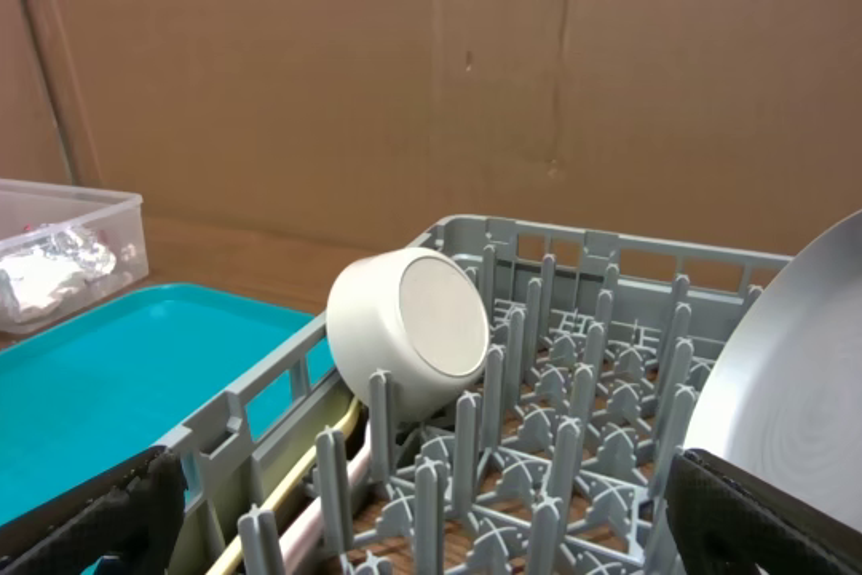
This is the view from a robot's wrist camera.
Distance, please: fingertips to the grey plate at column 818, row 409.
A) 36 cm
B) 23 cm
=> B
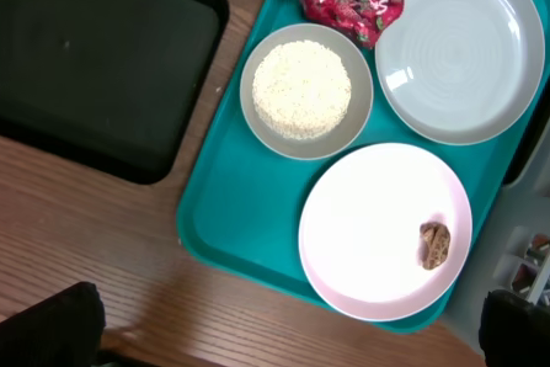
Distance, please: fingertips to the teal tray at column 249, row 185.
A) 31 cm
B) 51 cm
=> A
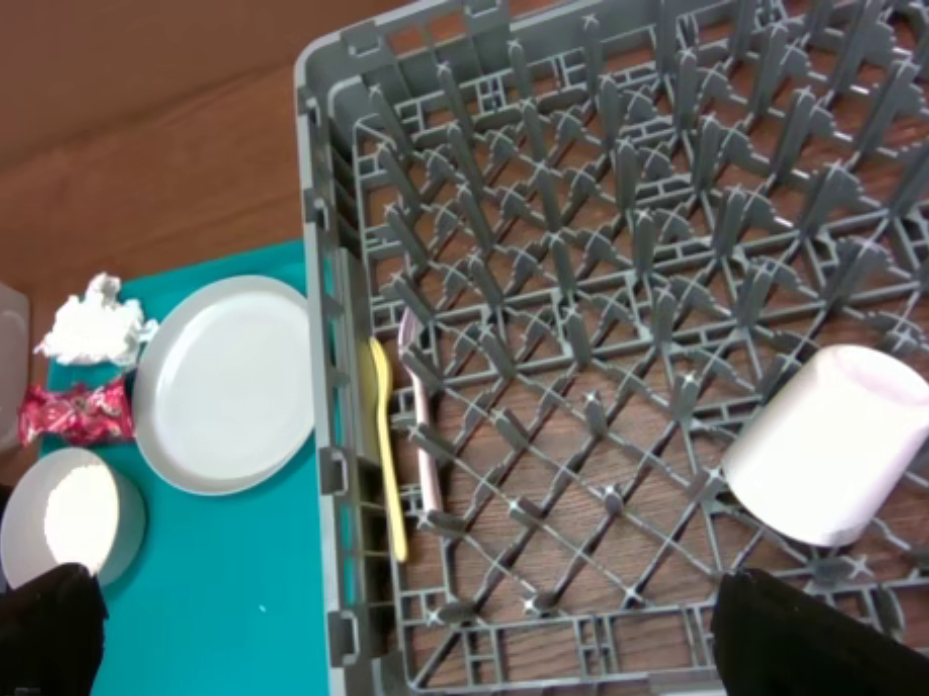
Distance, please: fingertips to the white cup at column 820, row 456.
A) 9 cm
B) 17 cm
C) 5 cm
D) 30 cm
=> D
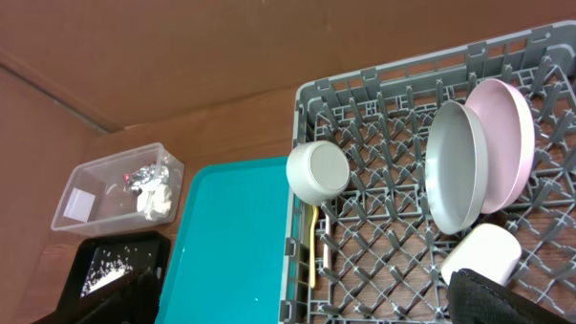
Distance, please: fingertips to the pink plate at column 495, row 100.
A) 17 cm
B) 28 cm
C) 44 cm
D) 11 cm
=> C
